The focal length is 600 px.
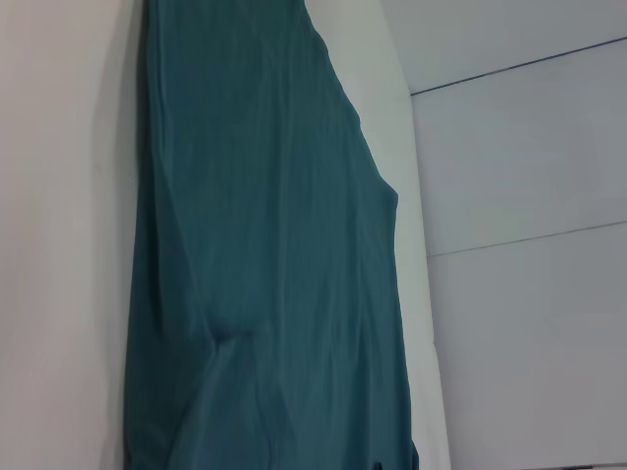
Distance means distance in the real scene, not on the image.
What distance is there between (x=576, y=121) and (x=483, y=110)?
17.0 cm

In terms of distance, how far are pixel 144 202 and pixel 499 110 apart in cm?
103.9

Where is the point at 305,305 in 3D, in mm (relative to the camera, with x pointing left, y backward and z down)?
(6, -429, 51)

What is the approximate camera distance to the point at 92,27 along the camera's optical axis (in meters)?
0.252

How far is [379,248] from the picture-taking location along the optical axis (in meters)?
0.695

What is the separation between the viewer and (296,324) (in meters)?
0.405

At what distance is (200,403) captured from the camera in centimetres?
23.4

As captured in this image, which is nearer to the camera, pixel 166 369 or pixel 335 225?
pixel 166 369

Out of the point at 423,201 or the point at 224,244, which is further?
the point at 423,201

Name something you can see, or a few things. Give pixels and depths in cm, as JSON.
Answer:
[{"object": "pale panelled wall", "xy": [522, 244], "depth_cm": 104.7}]

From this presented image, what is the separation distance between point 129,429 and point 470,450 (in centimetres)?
82.3

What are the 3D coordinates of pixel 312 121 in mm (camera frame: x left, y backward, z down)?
(1, -532, -101)

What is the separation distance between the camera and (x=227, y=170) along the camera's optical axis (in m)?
0.346

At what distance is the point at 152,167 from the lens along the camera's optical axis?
0.878ft

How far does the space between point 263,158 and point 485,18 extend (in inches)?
33.66

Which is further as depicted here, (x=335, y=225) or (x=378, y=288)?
(x=378, y=288)

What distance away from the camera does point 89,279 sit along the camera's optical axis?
221 millimetres

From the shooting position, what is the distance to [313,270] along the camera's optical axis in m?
0.464
